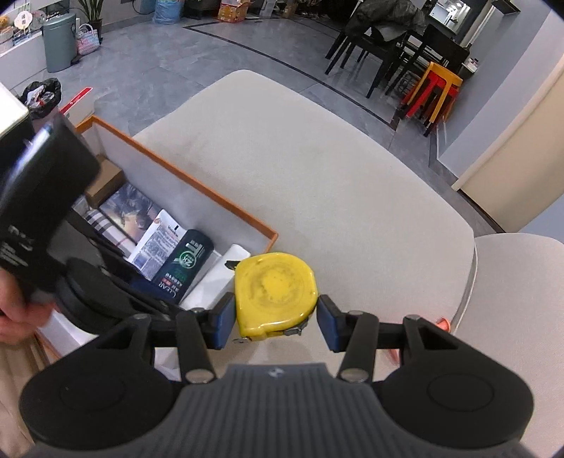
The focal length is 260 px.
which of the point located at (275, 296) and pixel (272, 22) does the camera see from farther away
Pixel (272, 22) is the farther one.
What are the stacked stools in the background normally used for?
Sitting on.
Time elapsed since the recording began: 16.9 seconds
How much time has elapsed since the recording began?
16.9 seconds
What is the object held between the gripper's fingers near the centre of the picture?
It is a round yellow object resembling a lid.
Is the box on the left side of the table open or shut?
The box is open.
